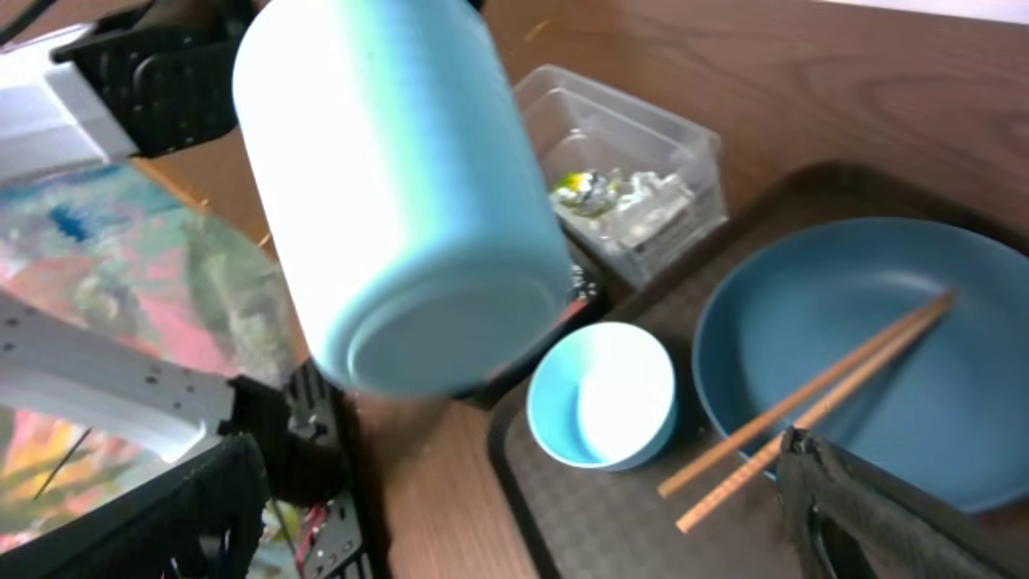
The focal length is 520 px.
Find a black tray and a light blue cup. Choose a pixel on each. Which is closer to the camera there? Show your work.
Black tray: at (595, 517), depth ≈ 39.5 cm
Light blue cup: at (602, 388), depth ≈ 45.3 cm
Compare the depths: 39.5 < 45.3
Closer: black tray
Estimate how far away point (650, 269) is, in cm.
46.9
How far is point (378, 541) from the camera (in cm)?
49.2
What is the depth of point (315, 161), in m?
0.112
